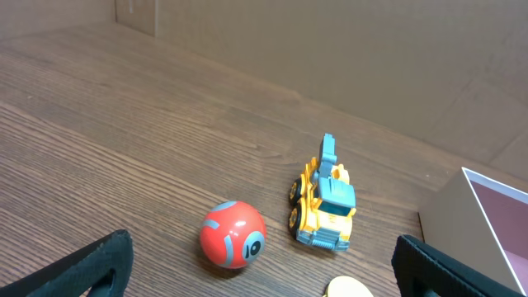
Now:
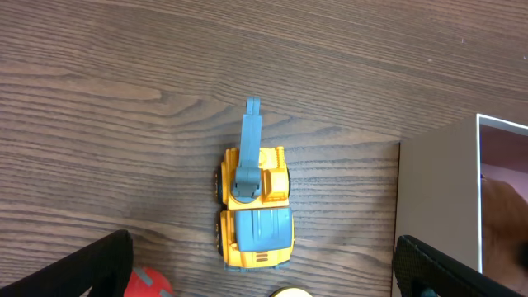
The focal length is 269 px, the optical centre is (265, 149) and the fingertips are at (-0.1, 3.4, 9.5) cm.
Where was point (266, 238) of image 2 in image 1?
[339, 196]
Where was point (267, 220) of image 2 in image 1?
[340, 186]
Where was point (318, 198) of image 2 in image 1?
[362, 227]
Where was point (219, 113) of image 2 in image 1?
[291, 164]
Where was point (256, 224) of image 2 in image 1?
[333, 186]
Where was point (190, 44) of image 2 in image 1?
[275, 132]
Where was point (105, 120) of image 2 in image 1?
[222, 148]
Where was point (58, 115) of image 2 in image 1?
[196, 139]
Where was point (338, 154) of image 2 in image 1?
[373, 206]
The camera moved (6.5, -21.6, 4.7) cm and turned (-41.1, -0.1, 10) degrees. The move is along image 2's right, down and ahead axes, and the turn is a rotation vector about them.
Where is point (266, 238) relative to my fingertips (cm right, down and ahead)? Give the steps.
In image 1: (339, 196)
Lens distortion: small
Corrected for the turn = (339, 196) rotated by (41.1, 0.1, -10) degrees = (341, -31)
Disparity in y = -31 - 238 = -269 px
Pixels from centre = -31 - 149 = -180 px
Depth = (focal length * move down - pixels from centre * move ahead) / disparity = (269 * (-21.6) - (-180) * 4.7) / (-269) = (-5810.4 - (-846)) / (-269) = -4964.4 / (-269) = 18.5 cm
Right of the camera = (x - centre x) * depth / focal length = (266 - 265) * 18.5 / 269 = 0.1 cm
Down from the camera = (y - centre y) * depth / focal length = (238 - 149) * 18.5 / 269 = 6.1 cm
From the fingertips = (right, down, depth) - fingertips = (0.1, 6.1, 18.5) - (-0.1, 3.4, 9.5) = (0.2, 2.7, 9.0) cm
Would the fingertips close on that exact spot? no
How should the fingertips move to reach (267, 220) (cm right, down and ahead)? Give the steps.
In image 1: (340, 186)
Lens distortion: small
Corrected for the turn = (340, 186) rotated by (41.1, 0.1, -10) degrees = (343, -45)
Disparity in y = -45 - 220 = -265 px
Pixels from centre = -45 - 149 = -194 px
Depth = (focal length * move down - pixels from centre * move ahead) / disparity = (269 * (-21.6) - (-194) * 4.7) / (-265) = (-5810.4 - (-911.8)) / (-265) = -4898.6 / (-265) = 18.5 cm
Right of the camera = (x - centre x) * depth / focal length = (267 - 265) * 18.5 / 269 = 0.1 cm
Down from the camera = (y - centre y) * depth / focal length = (220 - 149) * 18.5 / 269 = 4.9 cm
From the fingertips = (right, down, depth) - fingertips = (0.1, 4.9, 18.5) - (-0.1, 3.4, 9.5) = (0.2, 1.5, 9.0) cm
Would the fingertips close on that exact spot? no
